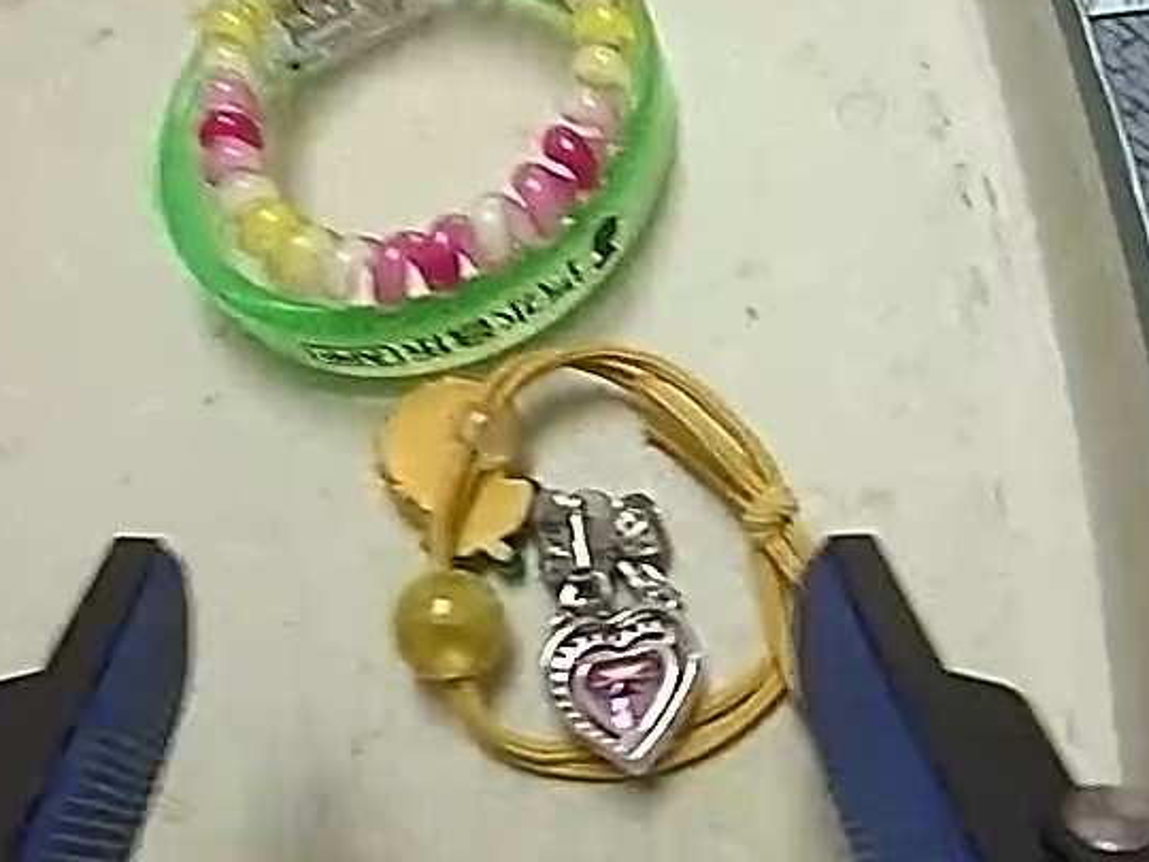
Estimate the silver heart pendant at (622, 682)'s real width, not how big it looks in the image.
1.7 cm.
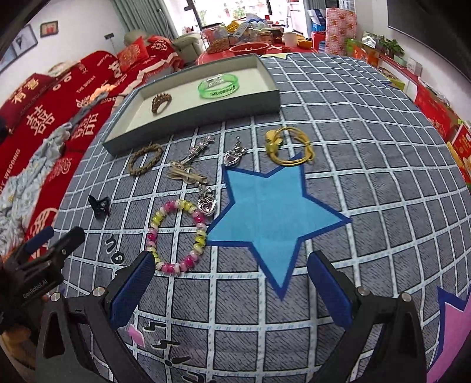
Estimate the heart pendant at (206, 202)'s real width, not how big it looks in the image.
1.8 cm.
